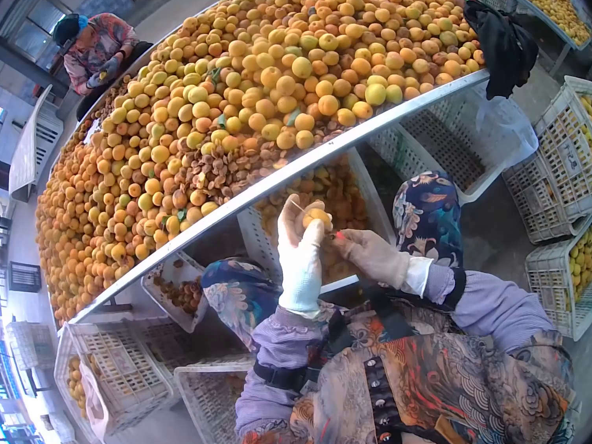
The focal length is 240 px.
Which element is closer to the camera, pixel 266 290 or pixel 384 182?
pixel 266 290

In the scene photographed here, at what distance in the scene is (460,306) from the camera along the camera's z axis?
0.269 metres

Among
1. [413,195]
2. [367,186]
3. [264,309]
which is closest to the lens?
[413,195]

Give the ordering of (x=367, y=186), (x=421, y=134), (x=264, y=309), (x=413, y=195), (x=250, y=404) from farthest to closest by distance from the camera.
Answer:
(x=421, y=134), (x=367, y=186), (x=264, y=309), (x=413, y=195), (x=250, y=404)

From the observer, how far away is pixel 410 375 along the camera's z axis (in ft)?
0.735

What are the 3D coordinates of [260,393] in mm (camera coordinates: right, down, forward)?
(-50, 246, 279)

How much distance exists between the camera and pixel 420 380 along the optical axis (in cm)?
20.7

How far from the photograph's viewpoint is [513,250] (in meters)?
0.683

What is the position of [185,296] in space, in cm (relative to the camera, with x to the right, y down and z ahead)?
(-45.6, 30.9, 89.5)

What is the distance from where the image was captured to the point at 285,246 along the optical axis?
33.8cm

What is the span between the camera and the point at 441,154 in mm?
797

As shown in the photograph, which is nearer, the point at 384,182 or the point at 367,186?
the point at 367,186

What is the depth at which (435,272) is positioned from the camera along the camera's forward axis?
28.7cm

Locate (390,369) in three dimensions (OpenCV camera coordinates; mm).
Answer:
(122, 187, 249)

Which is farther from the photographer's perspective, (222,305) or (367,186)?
(367,186)

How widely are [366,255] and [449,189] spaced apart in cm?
19.7

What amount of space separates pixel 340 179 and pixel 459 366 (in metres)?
0.608

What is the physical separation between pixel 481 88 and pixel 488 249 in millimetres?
617

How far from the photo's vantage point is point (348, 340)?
328 mm

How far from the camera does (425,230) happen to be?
364 millimetres

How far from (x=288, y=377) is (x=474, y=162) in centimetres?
100.2

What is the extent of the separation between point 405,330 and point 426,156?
0.472 m

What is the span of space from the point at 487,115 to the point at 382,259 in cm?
69.6
